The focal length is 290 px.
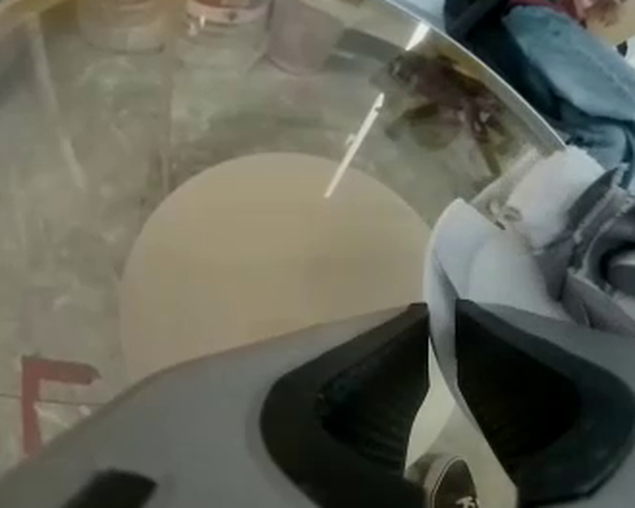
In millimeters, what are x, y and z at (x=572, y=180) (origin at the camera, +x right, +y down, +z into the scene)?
(147, -35, 124)

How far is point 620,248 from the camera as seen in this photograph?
4.48 inches

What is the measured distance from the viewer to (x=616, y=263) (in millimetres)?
113

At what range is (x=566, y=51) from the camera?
0.456 m

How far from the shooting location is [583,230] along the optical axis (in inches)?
4.66

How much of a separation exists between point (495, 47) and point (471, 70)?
0.507 meters

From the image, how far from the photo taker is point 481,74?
32.9cm

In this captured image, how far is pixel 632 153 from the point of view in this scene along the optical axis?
1.550 ft

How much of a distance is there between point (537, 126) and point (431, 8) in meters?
1.023

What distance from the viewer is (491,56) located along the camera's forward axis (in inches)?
24.41

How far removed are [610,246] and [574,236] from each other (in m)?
0.027

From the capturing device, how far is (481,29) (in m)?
0.607

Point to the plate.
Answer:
[269,265]

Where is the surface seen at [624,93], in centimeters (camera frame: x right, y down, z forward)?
(78.7, -38.2, 39.9)
